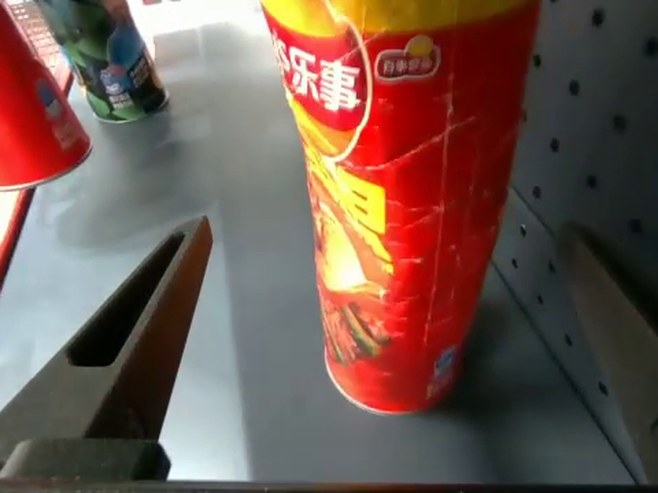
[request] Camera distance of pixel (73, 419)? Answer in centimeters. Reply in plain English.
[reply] From the viewpoint of this photo, pixel (73, 419) is 6.9 centimeters away.
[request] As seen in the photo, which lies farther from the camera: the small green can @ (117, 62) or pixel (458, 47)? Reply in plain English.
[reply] Of the small green can @ (117, 62) and pixel (458, 47), the one with the larger depth is the small green can @ (117, 62).
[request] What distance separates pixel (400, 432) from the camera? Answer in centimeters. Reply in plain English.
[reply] From the viewpoint of this photo, pixel (400, 432) is 21.4 centimeters away.
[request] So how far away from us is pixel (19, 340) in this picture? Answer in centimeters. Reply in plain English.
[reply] The z-distance from the camera to pixel (19, 340) is 26.0 centimeters.
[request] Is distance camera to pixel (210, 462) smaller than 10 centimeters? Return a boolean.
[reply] false
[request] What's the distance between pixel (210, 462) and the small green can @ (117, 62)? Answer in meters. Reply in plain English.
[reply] The Euclidean distance from pixel (210, 462) to the small green can @ (117, 62) measures 0.316 meters.
